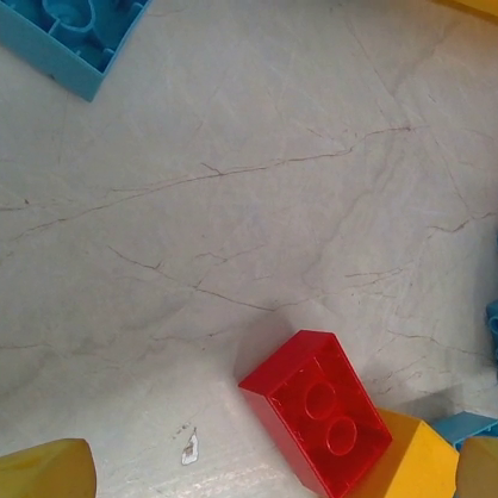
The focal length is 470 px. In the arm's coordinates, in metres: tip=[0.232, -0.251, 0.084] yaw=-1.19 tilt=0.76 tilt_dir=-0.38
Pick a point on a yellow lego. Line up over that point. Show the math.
Yellow lego: at (403, 483)
Spot straight below the gripper: (160, 411)
Offset right in the image ≈ 0.074 m
Offset up in the image ≈ -0.028 m
Image right, in the arm's axes = (cos(yaw), sin(yaw)) = (cos(-1.19), sin(-1.19)) = (0.372, -0.928)
Image up, in the arm's axes = (-sin(yaw), cos(yaw)) = (0.928, 0.372)
Move = offset right × image right + offset up × image up = 0.074 × (0.372, -0.928) + (-0.028) × (0.928, 0.372) = (0.002, -0.079) m
Target = tip + move = (0.232, -0.251) + (0.002, -0.079) = (0.234, -0.330) m
Length of the move = √(0.002² + (-0.079)²) = 0.079 m
Lined up already (within 0.02 m)? 0.079 ≥ 0.02, so no
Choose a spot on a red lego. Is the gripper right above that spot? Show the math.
Red lego: at (316, 411)
Spot straight below the gripper: (160, 411)
Offset right in the image ≈ 0.045 m
Offset up in the image ≈ -0.002 m
Image right, in the arm's axes = (cos(yaw), sin(yaw)) = (cos(-1.19), sin(-1.19)) = (0.372, -0.928)
Image up, in the arm's axes = (-sin(yaw), cos(yaw)) = (0.928, 0.372)
Move = offset right × image right + offset up × image up = 0.045 × (0.372, -0.928) + (-0.002) × (0.928, 0.372) = (0.015, -0.043) m
Target = tip + move = (0.232, -0.251) + (0.015, -0.043) = (0.247, -0.294) m
Length of the move = √(0.015² + (-0.043)²) = 0.046 m
Lined up (within 0.02 m)? 0.046 ≥ 0.02, so no
